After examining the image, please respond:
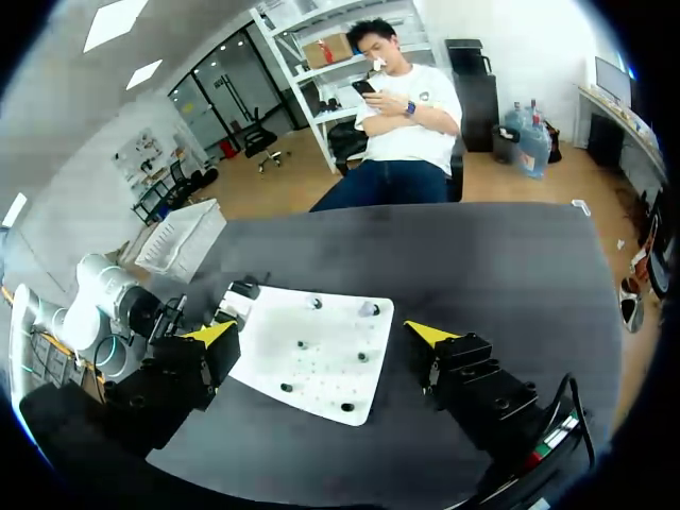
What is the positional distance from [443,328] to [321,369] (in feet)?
0.493

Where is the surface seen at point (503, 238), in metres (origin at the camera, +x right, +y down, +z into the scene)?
(0.256, -0.013, 0.255)

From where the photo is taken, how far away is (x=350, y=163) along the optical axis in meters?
2.048

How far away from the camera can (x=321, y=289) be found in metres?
0.326

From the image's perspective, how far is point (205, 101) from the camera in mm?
3325

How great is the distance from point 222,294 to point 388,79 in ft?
3.512

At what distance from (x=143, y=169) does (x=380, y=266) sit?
4.518 m

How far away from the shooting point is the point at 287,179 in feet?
7.900

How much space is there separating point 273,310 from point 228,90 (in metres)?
4.543

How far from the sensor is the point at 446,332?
0.713 ft

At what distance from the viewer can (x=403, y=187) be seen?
0.770 m

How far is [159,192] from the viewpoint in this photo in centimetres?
312.3

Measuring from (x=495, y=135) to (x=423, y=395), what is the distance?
1.934 m

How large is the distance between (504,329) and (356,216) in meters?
0.307

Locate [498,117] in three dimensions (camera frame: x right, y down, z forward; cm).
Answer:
(142.1, -108.2, 121.8)

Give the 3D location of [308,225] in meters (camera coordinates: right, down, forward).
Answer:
(-0.037, -0.043, 0.439)

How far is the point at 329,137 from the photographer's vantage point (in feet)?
6.149

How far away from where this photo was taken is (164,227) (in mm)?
663

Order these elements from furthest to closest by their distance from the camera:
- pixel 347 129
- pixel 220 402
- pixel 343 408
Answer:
pixel 347 129, pixel 220 402, pixel 343 408

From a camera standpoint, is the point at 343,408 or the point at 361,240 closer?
the point at 343,408

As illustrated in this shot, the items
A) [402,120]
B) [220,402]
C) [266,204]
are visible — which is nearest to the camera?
[220,402]

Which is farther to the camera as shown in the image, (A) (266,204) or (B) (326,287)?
(A) (266,204)
